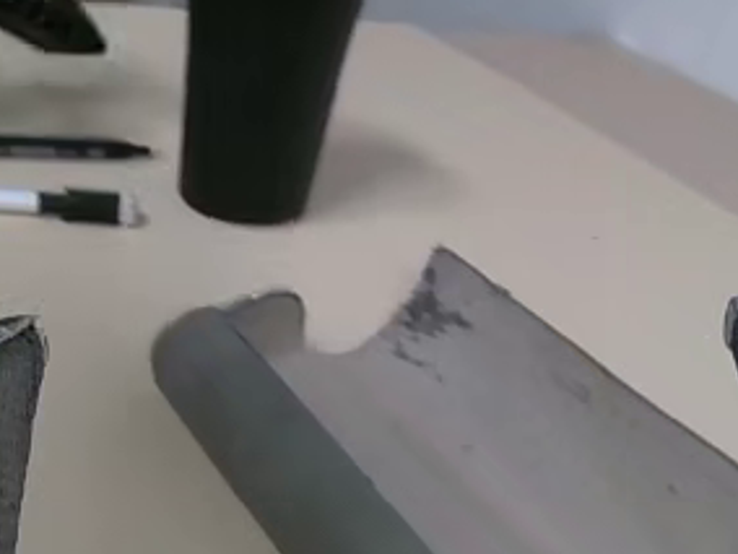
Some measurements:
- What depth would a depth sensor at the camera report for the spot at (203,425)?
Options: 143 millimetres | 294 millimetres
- 294 millimetres
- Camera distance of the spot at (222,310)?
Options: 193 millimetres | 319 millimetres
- 319 millimetres
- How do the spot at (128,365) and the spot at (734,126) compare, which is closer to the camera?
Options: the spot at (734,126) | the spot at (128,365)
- the spot at (128,365)
